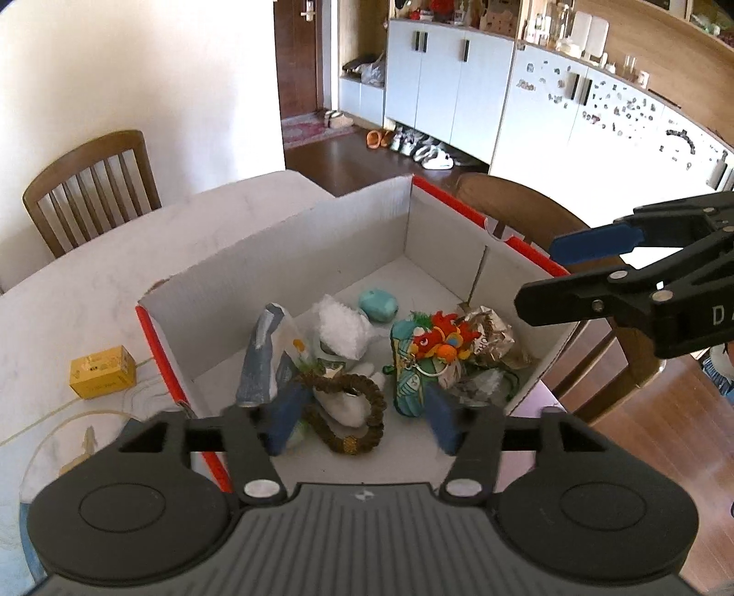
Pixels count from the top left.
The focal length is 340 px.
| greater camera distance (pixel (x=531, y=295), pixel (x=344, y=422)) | pixel (x=344, y=422) |
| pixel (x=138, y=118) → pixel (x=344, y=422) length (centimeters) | 112.8 |
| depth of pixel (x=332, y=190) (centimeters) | 192.0 |
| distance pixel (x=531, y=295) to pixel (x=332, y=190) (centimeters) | 193.1 |
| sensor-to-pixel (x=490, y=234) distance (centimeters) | 27.7 |
